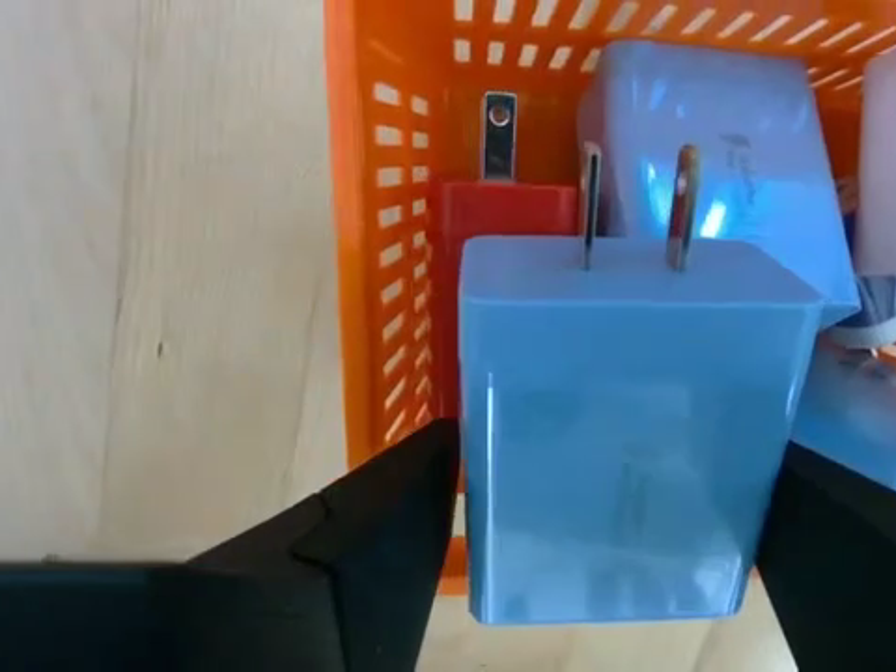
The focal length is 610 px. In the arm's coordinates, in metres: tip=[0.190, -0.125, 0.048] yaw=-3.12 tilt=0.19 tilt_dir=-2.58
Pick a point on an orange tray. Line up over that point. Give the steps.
Orange tray: pixel (374, 224)
Spot straight below the gripper: (593, 447)
Error right in the picture ≈ -0.036 m
Error up in the picture ≈ 0.040 m
Picture right, in the arm's axes = (cos(yaw), sin(yaw)) = (cos(-3.12), sin(-3.12)) = (-1.000, -0.022)
Picture up, in the arm's axes = (-sin(yaw), cos(yaw)) = (0.022, -1.000)
Move = error right × picture right + error up × picture up = -0.036 × (-1.000, -0.022) + 0.040 × (0.022, -1.000) = (0.037, -0.039) m
Goal = tip + move = (0.190, -0.125) + (0.037, -0.039) = (0.227, -0.164) m
Distance to move = √(0.037² + (-0.039)²) = 0.054 m
Lined up before the move (within 0.02 m)? 0.054 ≥ 0.02, so no
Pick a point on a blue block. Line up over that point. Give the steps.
Blue block: pixel (626, 430)
Spot straight below the gripper: (593, 447)
Error right in the picture ≈ -0.003 m
Error up in the picture ≈ 0.015 m
Picture right, in the arm's axes = (cos(yaw), sin(yaw)) = (cos(-3.12), sin(-3.12)) = (-1.000, -0.022)
Picture up, in the arm's axes = (-sin(yaw), cos(yaw)) = (0.022, -1.000)
Move = error right × picture right + error up × picture up = -0.003 × (-1.000, -0.022) + 0.015 × (0.022, -1.000) = (0.003, -0.015) m
Goal = tip + move = (0.190, -0.125) + (0.003, -0.015) = (0.193, -0.140) m
Distance to move = √(0.003² + (-0.015)²) = 0.015 m
Lined up before the move (within 0.02 m)? 0.015 < 0.02, so yes
